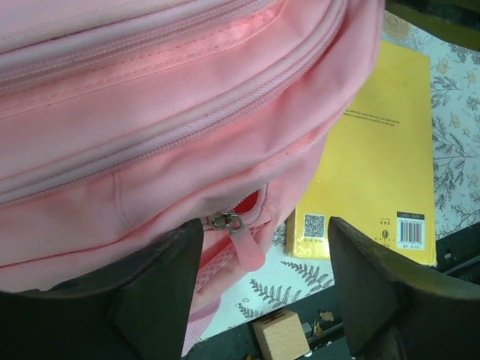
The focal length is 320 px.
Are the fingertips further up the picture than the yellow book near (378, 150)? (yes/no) no
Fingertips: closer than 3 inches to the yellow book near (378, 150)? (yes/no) no
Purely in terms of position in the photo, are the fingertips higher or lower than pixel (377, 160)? lower
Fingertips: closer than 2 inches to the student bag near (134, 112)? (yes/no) no
